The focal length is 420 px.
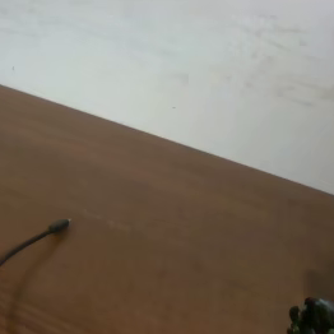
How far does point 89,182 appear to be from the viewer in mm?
470

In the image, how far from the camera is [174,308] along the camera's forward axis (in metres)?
0.344

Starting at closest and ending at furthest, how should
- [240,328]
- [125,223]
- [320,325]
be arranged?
[320,325]
[240,328]
[125,223]

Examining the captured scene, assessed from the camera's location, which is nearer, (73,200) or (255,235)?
(73,200)

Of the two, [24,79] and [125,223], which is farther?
[24,79]

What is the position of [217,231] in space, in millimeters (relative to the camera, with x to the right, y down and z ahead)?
(52, 70, 463)

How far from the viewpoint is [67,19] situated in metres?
0.594

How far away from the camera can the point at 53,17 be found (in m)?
0.596

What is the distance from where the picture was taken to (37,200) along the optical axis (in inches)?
16.20

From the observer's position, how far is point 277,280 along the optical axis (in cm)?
41.8

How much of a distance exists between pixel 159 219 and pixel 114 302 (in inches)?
5.32

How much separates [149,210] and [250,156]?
0.762 ft

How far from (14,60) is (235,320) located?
505 mm

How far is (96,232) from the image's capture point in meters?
0.397

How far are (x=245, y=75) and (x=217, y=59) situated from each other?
1.75 inches

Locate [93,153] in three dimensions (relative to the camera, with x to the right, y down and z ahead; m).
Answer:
(-0.097, -0.018, 0.536)

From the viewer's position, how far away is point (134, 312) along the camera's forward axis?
0.325m
